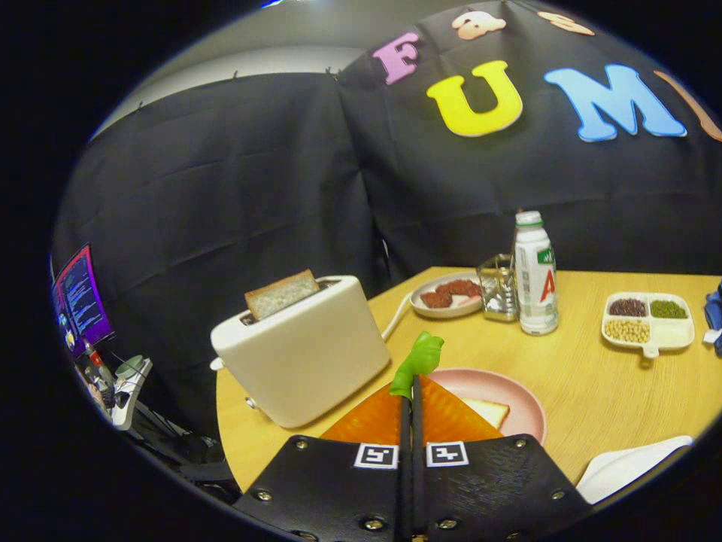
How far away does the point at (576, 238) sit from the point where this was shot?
44.8 cm
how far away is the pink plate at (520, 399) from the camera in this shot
17.4 cm
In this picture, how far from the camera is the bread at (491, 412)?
17.1 cm
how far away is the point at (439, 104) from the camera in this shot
62.6 cm
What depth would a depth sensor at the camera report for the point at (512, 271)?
34.5 cm
